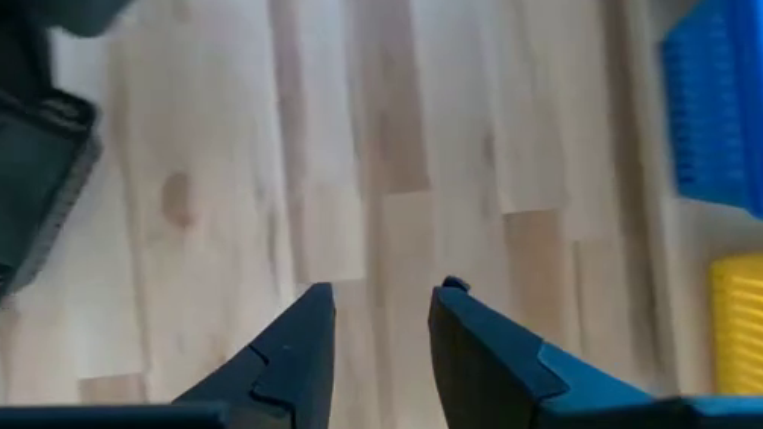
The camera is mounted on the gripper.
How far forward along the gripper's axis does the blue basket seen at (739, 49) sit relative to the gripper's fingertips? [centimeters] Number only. 12.6
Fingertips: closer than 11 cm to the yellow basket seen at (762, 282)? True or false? false
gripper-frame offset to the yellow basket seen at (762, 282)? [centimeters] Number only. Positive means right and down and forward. [19.0, 5.4, 10.9]
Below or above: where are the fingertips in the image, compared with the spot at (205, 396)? above
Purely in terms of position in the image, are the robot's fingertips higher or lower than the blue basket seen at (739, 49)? lower
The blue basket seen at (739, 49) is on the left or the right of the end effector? right
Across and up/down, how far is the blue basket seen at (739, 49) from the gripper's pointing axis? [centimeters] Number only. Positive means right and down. [16.2, -5.1]
